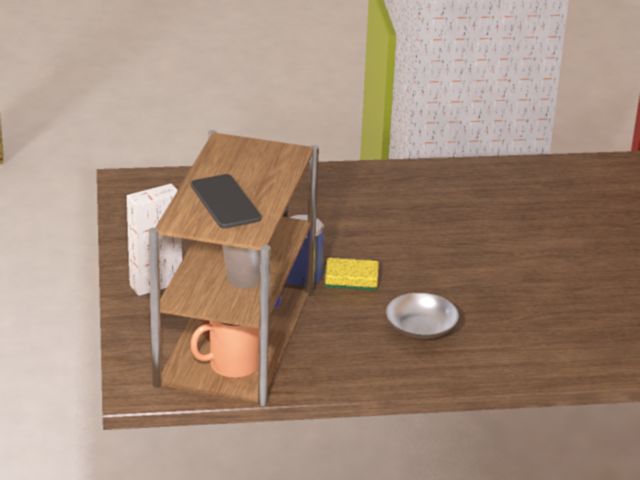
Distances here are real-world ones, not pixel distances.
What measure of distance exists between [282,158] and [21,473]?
3.705 ft

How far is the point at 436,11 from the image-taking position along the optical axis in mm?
3634

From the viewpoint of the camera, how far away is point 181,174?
330.7 centimetres

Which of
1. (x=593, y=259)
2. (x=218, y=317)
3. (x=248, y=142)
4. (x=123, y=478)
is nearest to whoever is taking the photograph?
(x=218, y=317)

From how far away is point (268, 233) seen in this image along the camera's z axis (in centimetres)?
257.9

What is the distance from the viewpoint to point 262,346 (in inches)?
103.78

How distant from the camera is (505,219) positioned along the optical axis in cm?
320.5

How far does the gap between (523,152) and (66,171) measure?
4.478 feet

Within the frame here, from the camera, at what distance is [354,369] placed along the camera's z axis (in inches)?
109.86

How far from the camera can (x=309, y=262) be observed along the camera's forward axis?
2927 mm

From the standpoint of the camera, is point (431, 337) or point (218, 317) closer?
point (218, 317)

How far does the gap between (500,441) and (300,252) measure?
93.6 cm

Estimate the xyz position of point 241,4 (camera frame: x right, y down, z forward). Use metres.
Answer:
(-0.258, -0.775, 5.518)

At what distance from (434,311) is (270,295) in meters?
0.361

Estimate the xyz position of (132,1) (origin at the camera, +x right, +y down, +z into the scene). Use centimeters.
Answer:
(-61.6, -78.4, 550.9)

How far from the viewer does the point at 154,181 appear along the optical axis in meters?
3.281

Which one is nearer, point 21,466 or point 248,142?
point 248,142

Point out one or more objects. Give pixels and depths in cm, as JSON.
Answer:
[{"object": "phone", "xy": [225, 201], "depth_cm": 263.8}, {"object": "bowl", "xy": [422, 315], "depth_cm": 292.1}]
